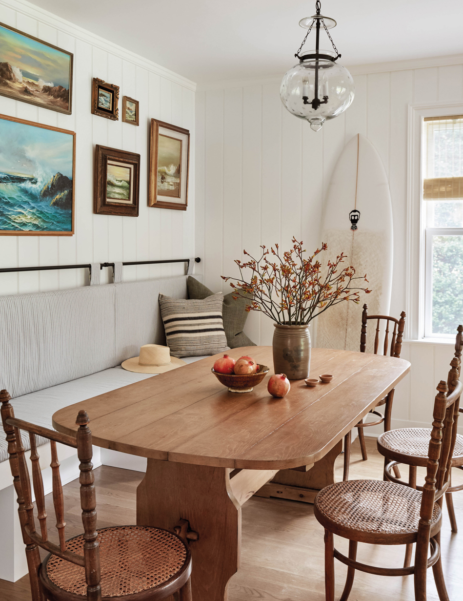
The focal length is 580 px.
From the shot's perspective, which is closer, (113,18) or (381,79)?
(113,18)

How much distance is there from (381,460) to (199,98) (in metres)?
2.97

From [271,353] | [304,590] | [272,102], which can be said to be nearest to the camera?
[304,590]

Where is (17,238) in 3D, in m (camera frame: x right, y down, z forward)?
(-1.10, -0.32, 2.98)

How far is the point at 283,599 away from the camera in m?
2.13

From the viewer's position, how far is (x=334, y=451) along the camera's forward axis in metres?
2.76

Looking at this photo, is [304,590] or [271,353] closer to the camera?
[304,590]

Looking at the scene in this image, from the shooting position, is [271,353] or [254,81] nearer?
[271,353]

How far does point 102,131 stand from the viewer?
3.54m

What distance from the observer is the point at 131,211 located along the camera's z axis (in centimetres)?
382

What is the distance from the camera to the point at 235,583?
7.35ft

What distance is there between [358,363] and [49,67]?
2238 millimetres

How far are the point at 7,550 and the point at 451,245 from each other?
10.3 ft

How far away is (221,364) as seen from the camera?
2.07 m

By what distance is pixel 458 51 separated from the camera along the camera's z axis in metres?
3.60

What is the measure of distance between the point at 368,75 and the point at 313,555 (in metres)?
3.08

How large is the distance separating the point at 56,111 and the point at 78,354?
1.34m

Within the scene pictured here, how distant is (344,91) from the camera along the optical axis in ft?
7.35

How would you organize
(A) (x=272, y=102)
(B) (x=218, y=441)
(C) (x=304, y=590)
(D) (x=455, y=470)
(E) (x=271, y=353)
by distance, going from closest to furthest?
(B) (x=218, y=441)
(C) (x=304, y=590)
(E) (x=271, y=353)
(D) (x=455, y=470)
(A) (x=272, y=102)

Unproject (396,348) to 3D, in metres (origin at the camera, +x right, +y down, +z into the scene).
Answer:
(0.91, 0.26, 3.16)

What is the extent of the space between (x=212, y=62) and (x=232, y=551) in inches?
127

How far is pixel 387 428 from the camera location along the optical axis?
316 cm

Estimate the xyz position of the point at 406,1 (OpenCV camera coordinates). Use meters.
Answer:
(0.88, -1.51, 2.86)
